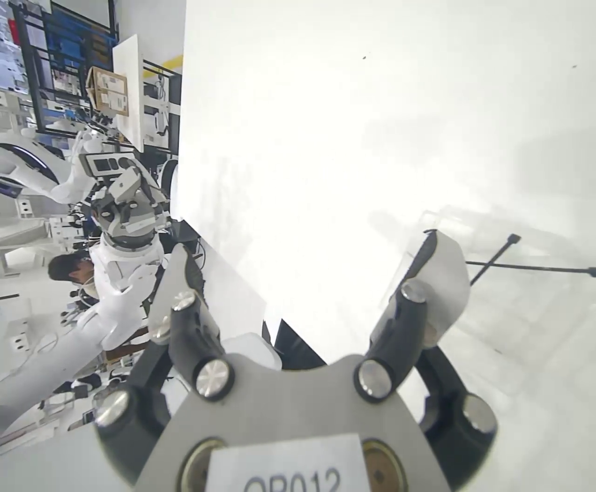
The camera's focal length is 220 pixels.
When point (264, 307) and point (497, 272) are compared by camera distance, the farther is point (264, 307).
The distance from the camera to point (315, 307) exceeds that to point (352, 279) by 4.3 cm.
Point (264, 307) and point (315, 307) are 140.4 cm apart.
Seen from the camera, point (268, 234) lies at a depth of 35.3 cm.
Checking point (370, 307) against point (74, 241), the farther from the camera turns out to be point (74, 241).
